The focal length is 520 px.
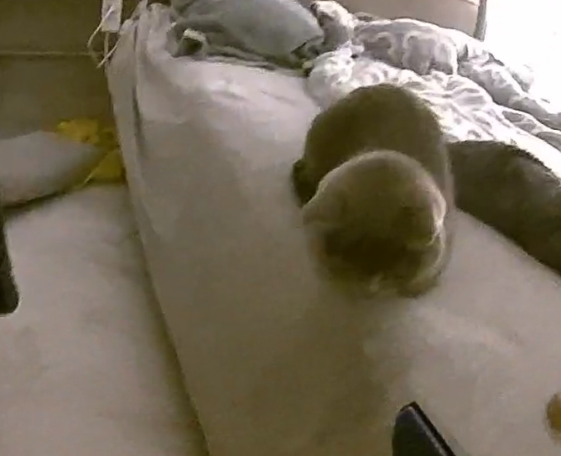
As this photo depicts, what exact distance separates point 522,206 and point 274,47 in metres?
0.807

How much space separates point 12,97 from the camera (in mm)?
1533

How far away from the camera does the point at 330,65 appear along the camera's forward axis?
111.1 centimetres

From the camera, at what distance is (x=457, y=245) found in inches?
23.19

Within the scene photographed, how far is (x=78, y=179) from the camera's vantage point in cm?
138.2

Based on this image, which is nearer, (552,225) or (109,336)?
(552,225)

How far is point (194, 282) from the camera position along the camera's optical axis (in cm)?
76.7

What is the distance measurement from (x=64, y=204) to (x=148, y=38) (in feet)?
1.700

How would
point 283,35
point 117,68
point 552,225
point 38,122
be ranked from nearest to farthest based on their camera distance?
point 552,225
point 283,35
point 117,68
point 38,122

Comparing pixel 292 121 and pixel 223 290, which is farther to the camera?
pixel 292 121

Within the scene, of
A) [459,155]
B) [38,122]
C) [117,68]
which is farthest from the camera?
[38,122]

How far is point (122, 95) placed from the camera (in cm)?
134.4

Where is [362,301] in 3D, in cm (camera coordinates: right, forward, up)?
(7.7, 47.1, -6.6)

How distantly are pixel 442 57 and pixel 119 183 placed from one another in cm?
111.8

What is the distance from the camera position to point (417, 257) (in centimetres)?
43.3

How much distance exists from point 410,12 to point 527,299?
1.747 metres

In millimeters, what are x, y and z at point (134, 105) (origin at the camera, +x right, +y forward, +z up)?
(-362, 1249, 317)

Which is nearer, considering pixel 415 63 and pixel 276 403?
pixel 276 403

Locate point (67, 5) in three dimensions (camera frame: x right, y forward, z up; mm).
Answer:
(-653, 1448, 732)

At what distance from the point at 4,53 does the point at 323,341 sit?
151.3cm

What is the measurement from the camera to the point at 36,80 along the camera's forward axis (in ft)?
5.092

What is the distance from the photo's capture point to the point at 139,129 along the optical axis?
3.885 feet

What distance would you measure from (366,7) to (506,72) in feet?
1.921
